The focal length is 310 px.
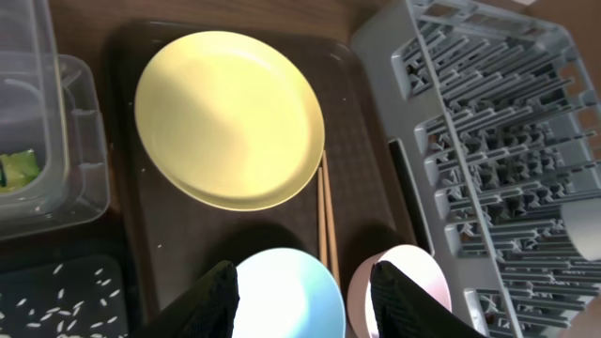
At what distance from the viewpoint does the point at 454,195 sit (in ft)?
1.105

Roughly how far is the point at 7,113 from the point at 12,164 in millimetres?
47

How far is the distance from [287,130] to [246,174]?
0.228 ft

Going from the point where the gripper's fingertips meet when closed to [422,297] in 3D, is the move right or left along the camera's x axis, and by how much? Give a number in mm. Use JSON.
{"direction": "right", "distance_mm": 28}

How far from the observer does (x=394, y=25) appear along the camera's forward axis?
361mm

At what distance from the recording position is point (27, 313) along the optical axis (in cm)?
20.6

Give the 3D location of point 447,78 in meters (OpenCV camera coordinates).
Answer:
(0.175, -0.111, 0.367)

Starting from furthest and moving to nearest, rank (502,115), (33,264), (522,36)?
(522,36) → (502,115) → (33,264)

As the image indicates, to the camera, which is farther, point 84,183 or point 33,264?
point 84,183

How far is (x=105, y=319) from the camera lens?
22.4 cm

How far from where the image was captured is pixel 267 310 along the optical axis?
0.277m

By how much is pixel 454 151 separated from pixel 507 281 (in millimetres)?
208

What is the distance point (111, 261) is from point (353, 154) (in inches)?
10.65

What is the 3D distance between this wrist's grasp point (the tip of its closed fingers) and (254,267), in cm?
17.9

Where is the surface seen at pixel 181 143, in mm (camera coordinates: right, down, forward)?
(-111, -24, 279)

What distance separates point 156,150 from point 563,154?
748mm

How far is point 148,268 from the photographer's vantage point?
0.805 feet

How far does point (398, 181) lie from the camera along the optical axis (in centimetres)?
38.3

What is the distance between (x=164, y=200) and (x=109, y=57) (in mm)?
138

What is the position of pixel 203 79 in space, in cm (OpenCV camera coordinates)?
(-9.9, -9.0, 30.2)

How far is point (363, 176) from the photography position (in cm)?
37.6

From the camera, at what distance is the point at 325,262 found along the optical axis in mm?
314

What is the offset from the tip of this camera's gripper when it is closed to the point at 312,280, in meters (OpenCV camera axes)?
(0.010, 0.068, 0.186)

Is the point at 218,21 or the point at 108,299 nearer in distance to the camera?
the point at 108,299

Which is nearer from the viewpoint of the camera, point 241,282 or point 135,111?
point 135,111

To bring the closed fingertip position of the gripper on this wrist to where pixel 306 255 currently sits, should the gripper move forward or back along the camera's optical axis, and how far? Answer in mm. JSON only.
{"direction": "forward", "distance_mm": 167}

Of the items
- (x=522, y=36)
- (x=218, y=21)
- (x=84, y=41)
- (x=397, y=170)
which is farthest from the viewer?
(x=522, y=36)
